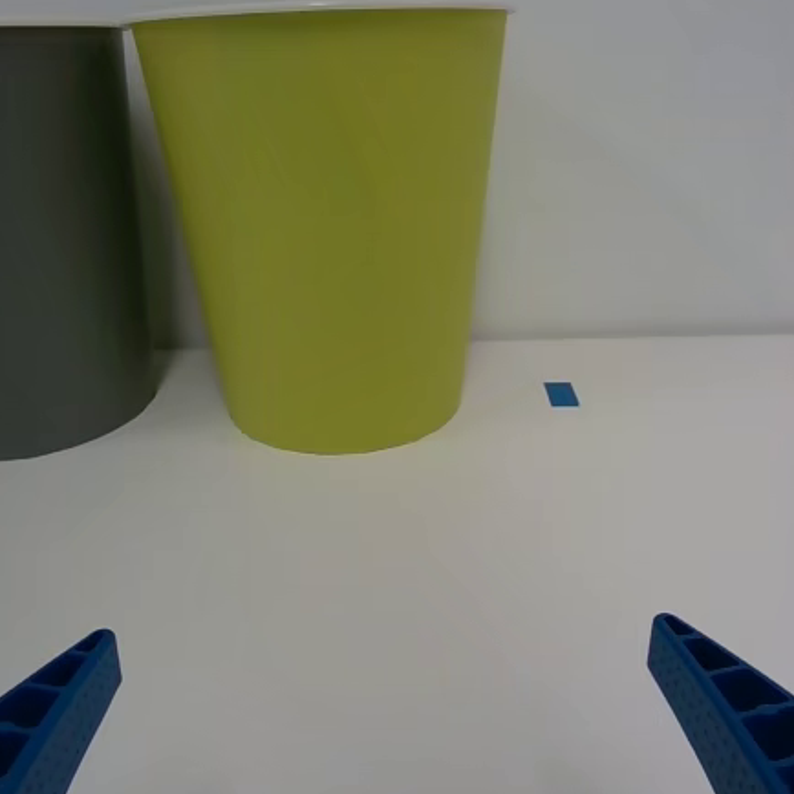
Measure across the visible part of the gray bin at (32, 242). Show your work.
Real size ≈ 23.0 cm
Edges: (62, 26), (62, 449)
Apparent size = 449 - 26 = 423 px
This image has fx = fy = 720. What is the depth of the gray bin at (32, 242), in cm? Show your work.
Distance = focal length × real size / apparent size = 720 × 23.0 / 423 = 39.1 cm
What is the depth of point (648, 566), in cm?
33.0
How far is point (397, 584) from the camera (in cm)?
32.4
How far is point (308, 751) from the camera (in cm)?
24.8
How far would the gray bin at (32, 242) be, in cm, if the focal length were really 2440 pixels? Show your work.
Distance = focal length × real size / apparent size = 2440 × 23.0 / 423 = 132.7 cm
